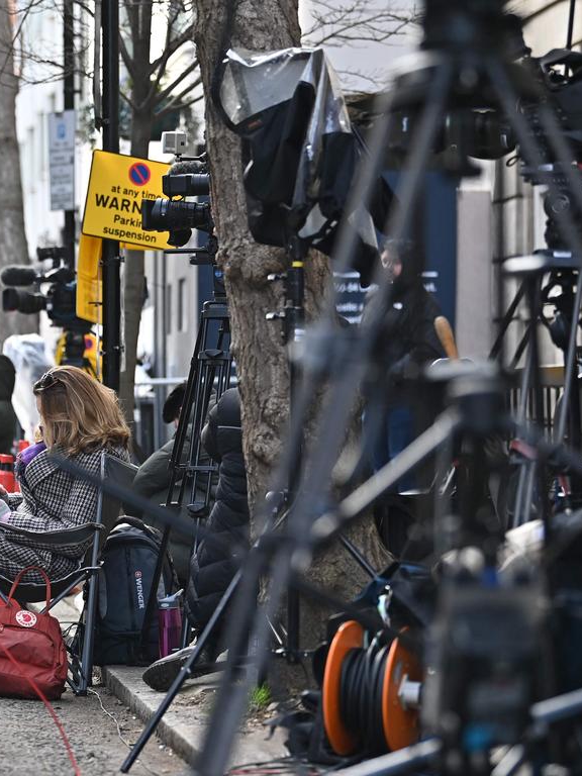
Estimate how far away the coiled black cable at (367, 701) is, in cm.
1028.9
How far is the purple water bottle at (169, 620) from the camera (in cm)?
1598.4
